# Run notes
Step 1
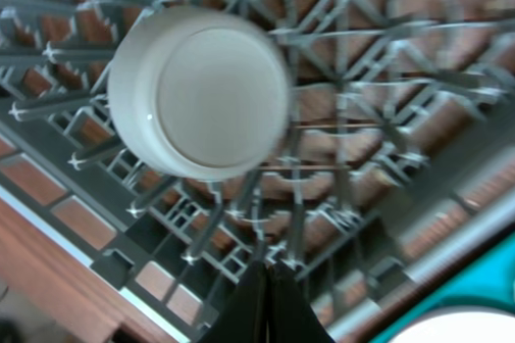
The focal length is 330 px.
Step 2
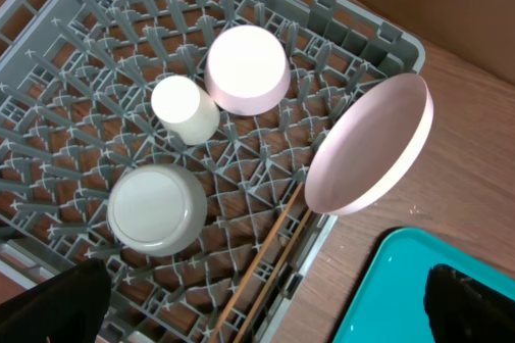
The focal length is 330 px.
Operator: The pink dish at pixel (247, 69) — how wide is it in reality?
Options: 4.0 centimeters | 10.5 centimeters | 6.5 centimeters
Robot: 10.5 centimeters
